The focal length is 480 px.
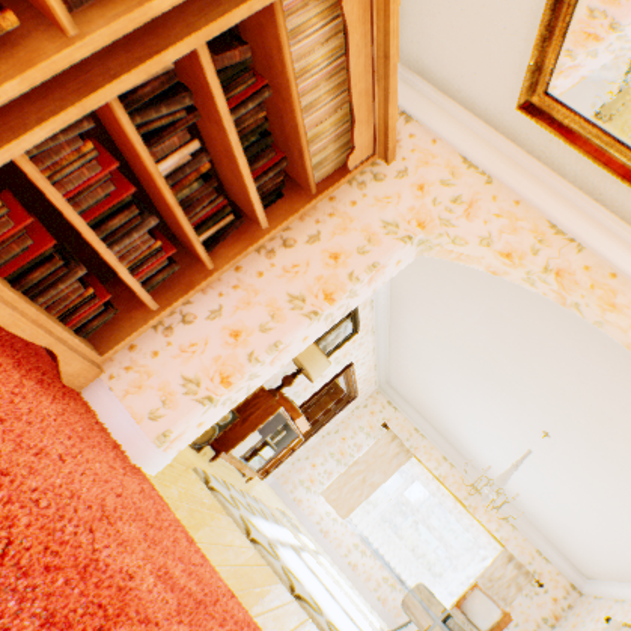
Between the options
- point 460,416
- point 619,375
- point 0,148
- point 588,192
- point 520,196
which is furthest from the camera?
point 460,416

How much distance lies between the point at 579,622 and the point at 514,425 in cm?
386

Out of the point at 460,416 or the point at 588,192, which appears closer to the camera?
the point at 588,192

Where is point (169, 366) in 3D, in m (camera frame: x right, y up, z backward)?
(-0.87, -0.33, -3.02)

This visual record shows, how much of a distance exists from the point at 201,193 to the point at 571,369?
3.61 meters

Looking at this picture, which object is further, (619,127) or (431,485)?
(431,485)

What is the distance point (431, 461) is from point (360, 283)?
23.2 ft

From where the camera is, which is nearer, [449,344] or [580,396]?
[580,396]

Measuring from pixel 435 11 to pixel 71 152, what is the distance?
244 cm

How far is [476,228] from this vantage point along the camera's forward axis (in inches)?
127

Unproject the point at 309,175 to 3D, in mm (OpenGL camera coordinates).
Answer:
(-16, 843, -3152)

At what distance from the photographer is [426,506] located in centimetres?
7280

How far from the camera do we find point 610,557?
20.6 feet

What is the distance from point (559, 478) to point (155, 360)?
5578 mm

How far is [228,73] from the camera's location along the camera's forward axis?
2486 mm

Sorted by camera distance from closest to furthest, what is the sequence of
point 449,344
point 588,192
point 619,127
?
1. point 619,127
2. point 588,192
3. point 449,344

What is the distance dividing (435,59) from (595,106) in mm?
1256

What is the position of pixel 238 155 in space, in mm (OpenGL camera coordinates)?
(-377, 802, -2693)

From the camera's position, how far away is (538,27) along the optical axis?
269 centimetres

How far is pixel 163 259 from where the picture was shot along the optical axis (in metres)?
2.88

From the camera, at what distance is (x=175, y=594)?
5.92 ft

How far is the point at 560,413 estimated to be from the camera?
498cm

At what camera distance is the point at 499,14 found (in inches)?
115
